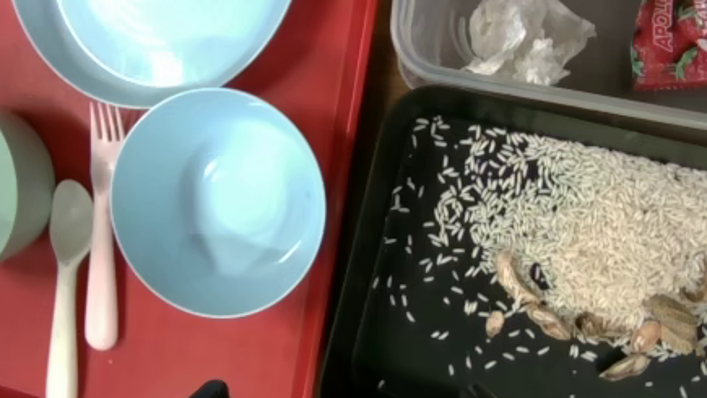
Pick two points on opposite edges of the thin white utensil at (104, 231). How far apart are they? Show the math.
True size ≈ 15.6 cm
Endpoints: (102, 350), (107, 106)
Size in the image = √((107 − 102)² + (350 − 106)²) = 244 px
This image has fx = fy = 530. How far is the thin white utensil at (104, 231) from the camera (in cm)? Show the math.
Distance from the camera = focal length × true size / size in the image = 530 × 15.6 / 244 = 33.9 cm
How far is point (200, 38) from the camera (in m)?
0.31
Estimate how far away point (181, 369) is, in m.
0.34
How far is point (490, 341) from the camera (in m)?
0.29
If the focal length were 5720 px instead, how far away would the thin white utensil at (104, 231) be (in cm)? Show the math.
Distance from the camera = focal length × true size / size in the image = 5720 × 15.6 / 244 = 365.7 cm
